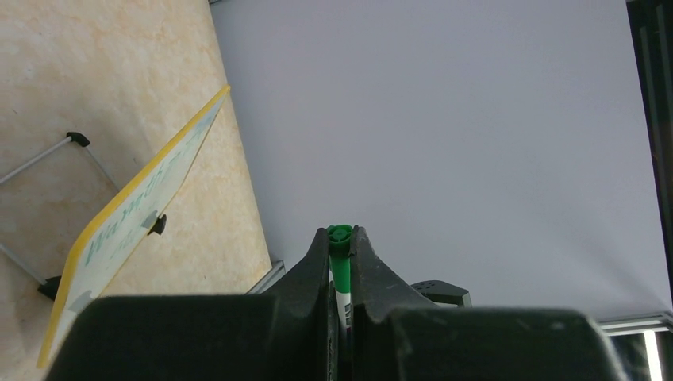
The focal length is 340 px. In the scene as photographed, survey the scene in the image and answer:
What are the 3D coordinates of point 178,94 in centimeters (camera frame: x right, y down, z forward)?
(-30.8, -18.2, 64.3)

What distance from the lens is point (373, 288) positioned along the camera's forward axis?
8.1 cm

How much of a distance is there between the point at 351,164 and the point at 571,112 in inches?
20.49

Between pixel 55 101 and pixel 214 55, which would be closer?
pixel 55 101

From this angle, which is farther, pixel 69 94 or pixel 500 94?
pixel 500 94

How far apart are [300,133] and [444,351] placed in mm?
892

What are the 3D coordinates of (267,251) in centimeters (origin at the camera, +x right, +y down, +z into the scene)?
(-19.5, 15.8, 89.2)

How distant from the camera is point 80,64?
44.4 centimetres

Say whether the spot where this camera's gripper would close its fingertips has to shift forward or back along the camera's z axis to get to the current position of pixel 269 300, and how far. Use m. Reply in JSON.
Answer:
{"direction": "back", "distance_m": 0.113}

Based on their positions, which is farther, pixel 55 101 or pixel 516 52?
pixel 516 52

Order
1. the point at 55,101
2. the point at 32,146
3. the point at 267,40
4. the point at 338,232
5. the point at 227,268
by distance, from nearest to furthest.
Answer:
1. the point at 338,232
2. the point at 32,146
3. the point at 55,101
4. the point at 227,268
5. the point at 267,40

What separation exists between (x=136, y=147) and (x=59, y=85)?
4.89 inches

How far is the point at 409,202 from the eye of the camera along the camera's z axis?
0.87 meters

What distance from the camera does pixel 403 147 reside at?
0.85m

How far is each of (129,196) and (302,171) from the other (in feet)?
2.16

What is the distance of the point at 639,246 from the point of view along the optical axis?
789 millimetres

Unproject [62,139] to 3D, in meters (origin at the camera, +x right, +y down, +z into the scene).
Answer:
(-0.330, -0.060, 0.400)

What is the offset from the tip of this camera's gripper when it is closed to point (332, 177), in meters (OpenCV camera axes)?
(-0.026, -0.054, 0.751)

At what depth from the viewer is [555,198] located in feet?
2.63

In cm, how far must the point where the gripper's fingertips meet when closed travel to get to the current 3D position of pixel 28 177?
39.0

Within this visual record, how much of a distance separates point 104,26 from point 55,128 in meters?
0.20

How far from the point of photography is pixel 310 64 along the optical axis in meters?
0.87

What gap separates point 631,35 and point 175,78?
37.33 inches

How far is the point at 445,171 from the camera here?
84.2 centimetres

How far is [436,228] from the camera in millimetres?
866

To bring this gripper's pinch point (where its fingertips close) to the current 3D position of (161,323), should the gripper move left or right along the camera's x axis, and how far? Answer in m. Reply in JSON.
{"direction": "left", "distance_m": 0.017}

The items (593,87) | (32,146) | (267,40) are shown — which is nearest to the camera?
(32,146)
